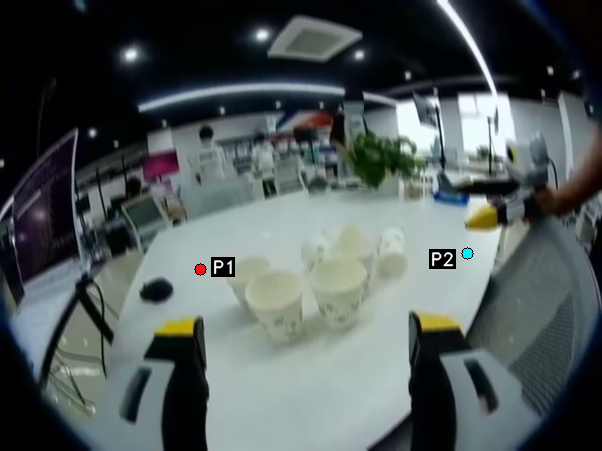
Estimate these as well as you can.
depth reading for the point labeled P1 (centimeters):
48
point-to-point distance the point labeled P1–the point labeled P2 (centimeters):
67
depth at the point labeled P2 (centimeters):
35
